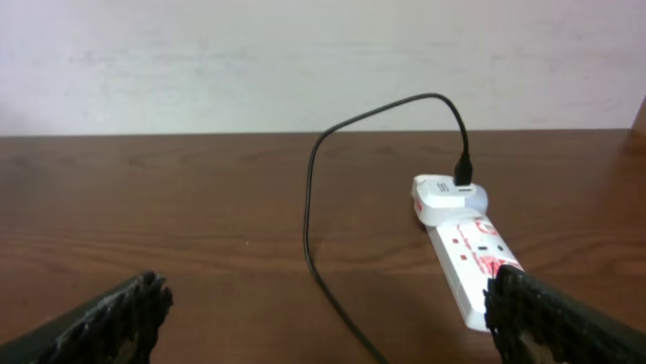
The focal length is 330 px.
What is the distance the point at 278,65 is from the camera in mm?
555

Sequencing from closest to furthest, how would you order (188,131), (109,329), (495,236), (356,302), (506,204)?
(109,329)
(356,302)
(495,236)
(506,204)
(188,131)

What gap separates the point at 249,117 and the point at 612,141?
0.61 metres

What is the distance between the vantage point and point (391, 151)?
52.8 centimetres

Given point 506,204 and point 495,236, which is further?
point 506,204

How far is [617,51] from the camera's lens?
0.53 metres

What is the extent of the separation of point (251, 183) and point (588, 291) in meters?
0.39

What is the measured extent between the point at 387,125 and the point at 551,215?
307 millimetres

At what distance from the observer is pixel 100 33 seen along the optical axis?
1.772ft

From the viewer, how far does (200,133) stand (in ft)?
2.05

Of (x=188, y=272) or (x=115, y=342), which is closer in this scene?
(x=115, y=342)

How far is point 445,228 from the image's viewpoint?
13.03 inches

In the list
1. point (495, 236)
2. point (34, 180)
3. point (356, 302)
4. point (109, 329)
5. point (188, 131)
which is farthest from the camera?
point (188, 131)

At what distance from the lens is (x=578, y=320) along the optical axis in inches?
2.53

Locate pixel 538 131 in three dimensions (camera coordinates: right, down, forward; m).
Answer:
(0.383, -0.085, 0.569)

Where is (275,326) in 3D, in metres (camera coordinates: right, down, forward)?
(-0.037, 0.120, 0.270)

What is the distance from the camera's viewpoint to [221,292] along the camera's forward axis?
30.2 centimetres

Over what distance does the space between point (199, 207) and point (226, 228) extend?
6.2cm

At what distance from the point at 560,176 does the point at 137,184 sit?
59.6 centimetres

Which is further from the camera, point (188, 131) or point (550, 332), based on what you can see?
point (188, 131)

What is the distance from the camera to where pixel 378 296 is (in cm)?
28.9

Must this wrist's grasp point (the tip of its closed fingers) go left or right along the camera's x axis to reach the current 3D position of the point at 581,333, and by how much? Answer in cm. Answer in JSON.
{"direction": "right", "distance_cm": 5.1}

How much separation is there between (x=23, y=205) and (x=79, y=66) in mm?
266

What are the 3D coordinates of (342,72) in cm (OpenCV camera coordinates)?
(3.9, -18.4, 55.8)

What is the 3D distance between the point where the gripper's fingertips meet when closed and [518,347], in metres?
0.05

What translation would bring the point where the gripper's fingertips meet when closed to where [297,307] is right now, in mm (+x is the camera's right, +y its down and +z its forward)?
(-20, 76, 189)

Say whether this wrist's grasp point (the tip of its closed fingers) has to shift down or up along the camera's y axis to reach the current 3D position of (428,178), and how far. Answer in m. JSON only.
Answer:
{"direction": "up", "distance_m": 0.037}
